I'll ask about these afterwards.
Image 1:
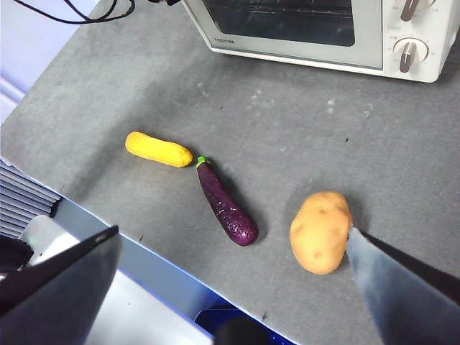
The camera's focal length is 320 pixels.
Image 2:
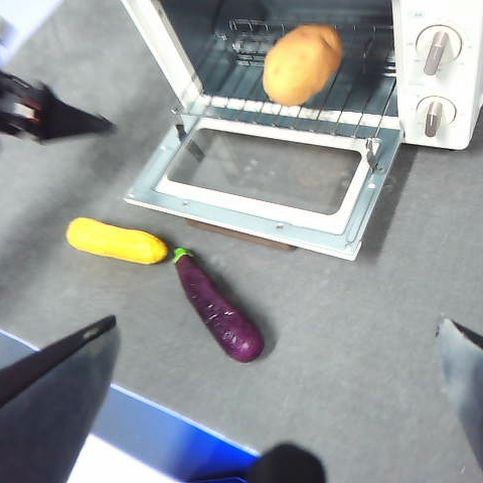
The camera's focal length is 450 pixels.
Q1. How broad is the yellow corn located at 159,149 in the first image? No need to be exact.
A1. 4 centimetres

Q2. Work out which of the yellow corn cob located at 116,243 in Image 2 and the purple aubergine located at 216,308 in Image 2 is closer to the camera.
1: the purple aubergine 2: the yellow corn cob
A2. 1

